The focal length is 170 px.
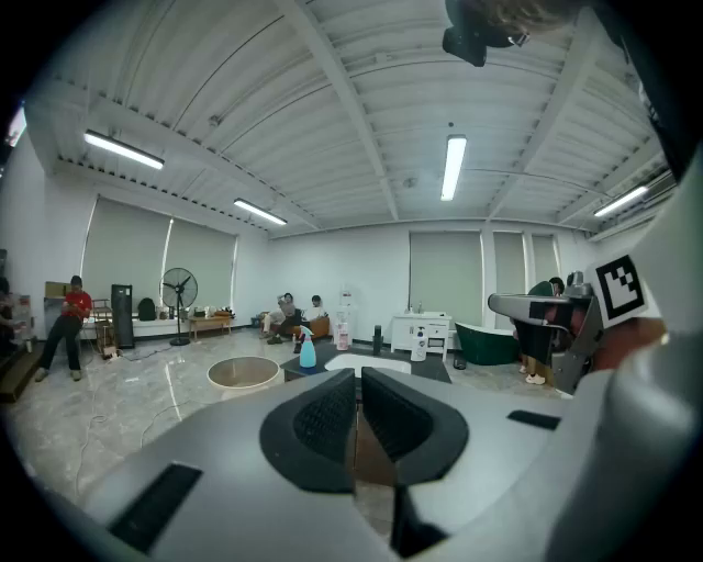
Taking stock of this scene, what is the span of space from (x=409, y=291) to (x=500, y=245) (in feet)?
7.048

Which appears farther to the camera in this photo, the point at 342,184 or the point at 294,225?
the point at 294,225

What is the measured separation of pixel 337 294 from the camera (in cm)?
374.2

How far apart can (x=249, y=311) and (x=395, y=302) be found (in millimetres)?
3769

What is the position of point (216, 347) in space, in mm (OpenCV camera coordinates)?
(-2452, 1179, 2376)

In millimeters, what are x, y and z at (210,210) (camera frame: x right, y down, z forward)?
(-3280, -1656, 2933)

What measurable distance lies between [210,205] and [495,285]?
615.5 centimetres

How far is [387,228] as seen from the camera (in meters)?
3.454

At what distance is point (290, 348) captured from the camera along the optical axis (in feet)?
9.670

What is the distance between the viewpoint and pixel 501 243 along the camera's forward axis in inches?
104.74

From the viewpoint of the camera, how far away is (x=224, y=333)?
3.199 m

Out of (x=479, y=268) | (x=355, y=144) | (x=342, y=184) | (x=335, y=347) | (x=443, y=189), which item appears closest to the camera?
(x=335, y=347)

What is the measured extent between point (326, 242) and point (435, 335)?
3088 millimetres

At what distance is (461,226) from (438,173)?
1.513m

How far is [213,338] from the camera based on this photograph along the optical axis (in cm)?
274.3

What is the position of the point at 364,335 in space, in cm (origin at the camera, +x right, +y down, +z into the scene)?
(23.2, 114.5, 345.1)

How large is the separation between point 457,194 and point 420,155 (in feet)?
3.737

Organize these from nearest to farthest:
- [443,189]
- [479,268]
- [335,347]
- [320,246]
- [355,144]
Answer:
[335,347], [355,144], [443,189], [479,268], [320,246]

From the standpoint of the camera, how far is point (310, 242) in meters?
4.092

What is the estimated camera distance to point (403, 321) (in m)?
2.781

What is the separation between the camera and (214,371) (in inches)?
41.41

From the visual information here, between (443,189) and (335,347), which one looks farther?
(443,189)

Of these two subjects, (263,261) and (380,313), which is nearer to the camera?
(380,313)
